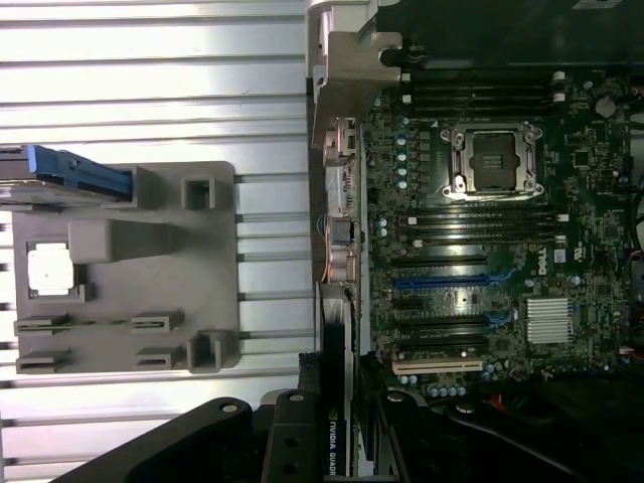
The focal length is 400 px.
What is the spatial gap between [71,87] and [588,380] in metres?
0.58

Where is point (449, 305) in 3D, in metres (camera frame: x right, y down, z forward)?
(0.127, 0.059, 0.391)

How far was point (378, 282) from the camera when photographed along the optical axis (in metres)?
0.39

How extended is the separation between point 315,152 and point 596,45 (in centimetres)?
26.8

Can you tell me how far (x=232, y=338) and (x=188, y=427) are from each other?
0.32 m

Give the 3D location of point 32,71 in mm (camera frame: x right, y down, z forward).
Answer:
(-289, -175, 393)

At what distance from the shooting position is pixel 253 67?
39.6 centimetres

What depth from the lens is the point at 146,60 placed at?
15.50 inches

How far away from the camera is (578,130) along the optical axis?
0.39m

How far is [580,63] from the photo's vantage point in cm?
38.3

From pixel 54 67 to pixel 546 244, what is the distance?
0.52 m

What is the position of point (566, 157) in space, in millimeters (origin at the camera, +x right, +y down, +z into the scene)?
(243, -88, 390)

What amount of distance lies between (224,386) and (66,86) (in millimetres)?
345

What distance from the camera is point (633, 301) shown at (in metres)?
0.40

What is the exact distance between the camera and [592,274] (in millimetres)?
395

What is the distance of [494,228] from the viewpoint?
1.276 ft

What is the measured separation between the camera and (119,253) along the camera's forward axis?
0.877 ft

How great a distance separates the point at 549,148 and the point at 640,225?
0.426ft
